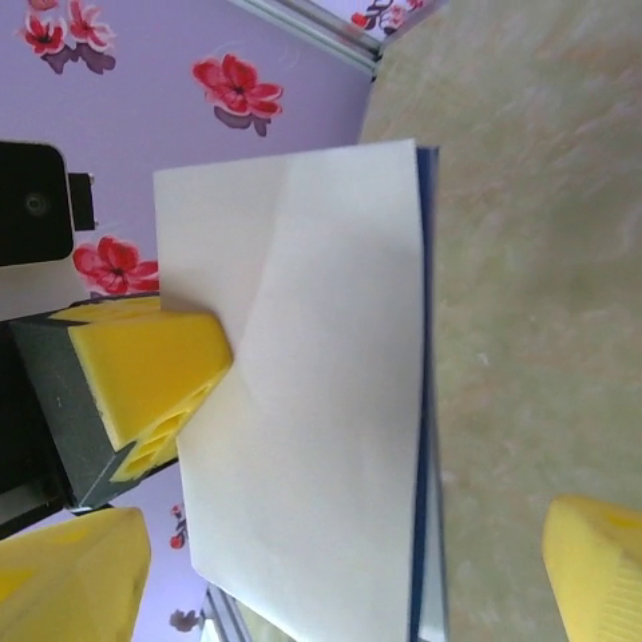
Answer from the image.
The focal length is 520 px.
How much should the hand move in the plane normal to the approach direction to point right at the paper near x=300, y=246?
1.0 centimeters to the left and 3.9 centimeters up
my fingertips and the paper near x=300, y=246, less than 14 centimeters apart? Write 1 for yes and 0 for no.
1
